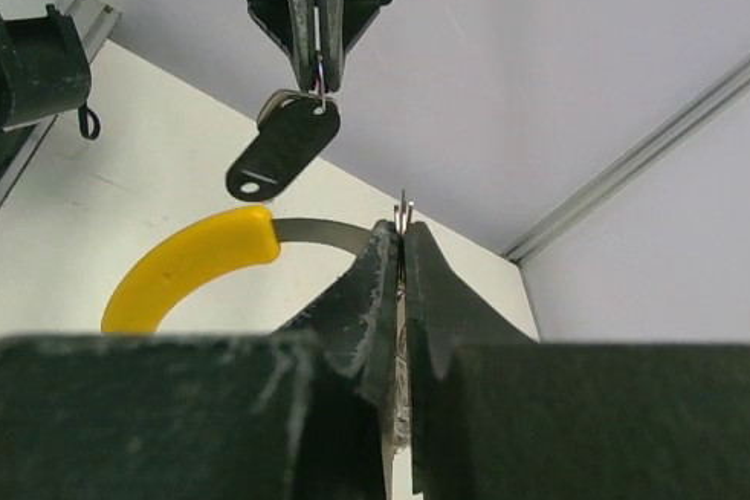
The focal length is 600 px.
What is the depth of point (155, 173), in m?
0.598
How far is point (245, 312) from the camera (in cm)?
55.9
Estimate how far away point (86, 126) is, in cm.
56.6
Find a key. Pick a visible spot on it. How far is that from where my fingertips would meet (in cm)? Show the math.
Where the fingertips would meet: at (402, 235), depth ≈ 14.9 cm
Key: at (281, 149), depth ≈ 19.2 cm
Ahead = object depth − fingertip depth = 19.2 − 14.9 = 4.3 cm
Right of the fingertips ≈ -3.9 cm
Down from the fingertips ≈ -2.3 cm
Distance = √(ahead² + right² + down²) = √(4.3² + (-3.9)² + (-2.3)²) = 6.2 cm
